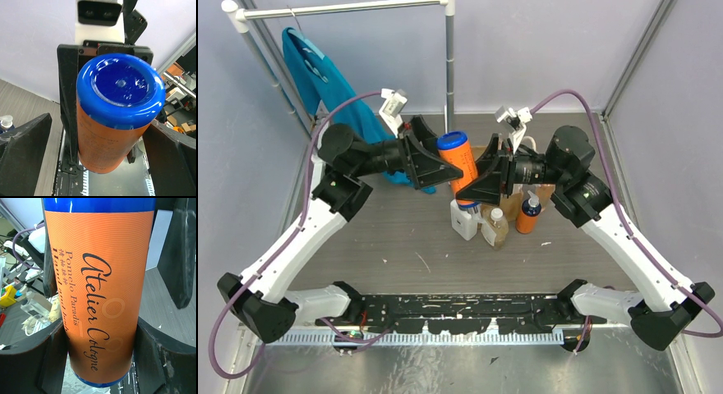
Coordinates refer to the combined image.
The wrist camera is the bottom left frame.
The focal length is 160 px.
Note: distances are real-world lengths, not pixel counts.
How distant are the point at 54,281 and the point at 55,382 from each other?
0.208ft

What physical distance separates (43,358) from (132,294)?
0.06 meters

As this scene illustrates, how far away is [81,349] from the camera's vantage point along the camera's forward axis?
11.2 cm

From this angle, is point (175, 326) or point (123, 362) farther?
point (175, 326)

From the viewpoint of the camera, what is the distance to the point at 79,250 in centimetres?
7.6

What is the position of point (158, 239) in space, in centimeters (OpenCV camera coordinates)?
(27.4, -25.7, 71.9)

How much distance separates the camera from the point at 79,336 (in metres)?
0.10

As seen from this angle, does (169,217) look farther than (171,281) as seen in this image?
Yes

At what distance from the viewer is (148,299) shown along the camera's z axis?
663mm

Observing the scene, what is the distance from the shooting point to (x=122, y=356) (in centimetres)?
11.8

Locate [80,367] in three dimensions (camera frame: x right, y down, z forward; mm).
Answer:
(-13, 55, 124)

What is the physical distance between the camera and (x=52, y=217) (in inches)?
3.01

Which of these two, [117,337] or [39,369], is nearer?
[39,369]

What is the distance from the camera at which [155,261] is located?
0.79 metres

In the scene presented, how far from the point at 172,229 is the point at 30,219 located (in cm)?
73.0

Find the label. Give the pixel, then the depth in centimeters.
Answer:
(97, 279), 8.2 centimeters

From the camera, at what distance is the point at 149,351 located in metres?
0.08
